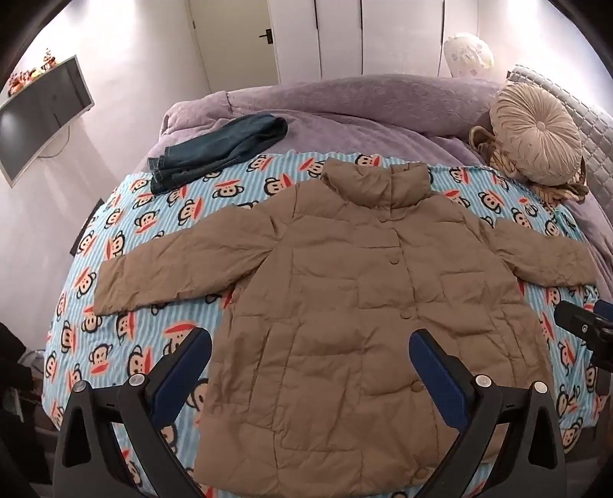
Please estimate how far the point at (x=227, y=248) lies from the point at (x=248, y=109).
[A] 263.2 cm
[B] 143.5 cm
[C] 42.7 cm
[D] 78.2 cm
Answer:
[D] 78.2 cm
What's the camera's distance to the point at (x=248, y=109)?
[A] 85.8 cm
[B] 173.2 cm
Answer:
[A] 85.8 cm
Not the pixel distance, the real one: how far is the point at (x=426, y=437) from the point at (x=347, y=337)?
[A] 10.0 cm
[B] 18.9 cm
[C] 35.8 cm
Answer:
[B] 18.9 cm
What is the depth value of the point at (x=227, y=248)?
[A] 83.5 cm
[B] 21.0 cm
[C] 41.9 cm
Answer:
[C] 41.9 cm
